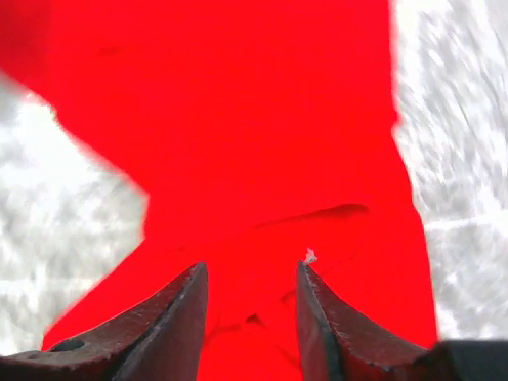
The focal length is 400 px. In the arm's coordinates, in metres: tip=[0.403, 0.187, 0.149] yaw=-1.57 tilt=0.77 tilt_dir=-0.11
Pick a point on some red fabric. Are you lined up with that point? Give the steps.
Red fabric: pixel (237, 94)
Where the gripper would land if lowered vertically: (237, 231)
Gap right in the picture ≈ 0.001 m
Gap up in the picture ≈ 0.090 m
Picture right, in the arm's axes = (cos(yaw), sin(yaw)) = (cos(-1.57), sin(-1.57)) = (0.001, -1.000)
Picture up, in the arm's axes = (-sin(yaw), cos(yaw)) = (1.000, 0.001)
Move = gap right × picture right + gap up × picture up = 0.001 × (0.001, -1.000) + 0.090 × (1.000, 0.001) = (0.090, -0.001) m
Goal = tip + move = (0.403, 0.187) + (0.090, -0.001) = (0.493, 0.186) m
Length of the move = √(0.090² + (-0.001)²) = 0.090 m
Lined up (within 0.02 m)? 0.090 ≥ 0.02, so no
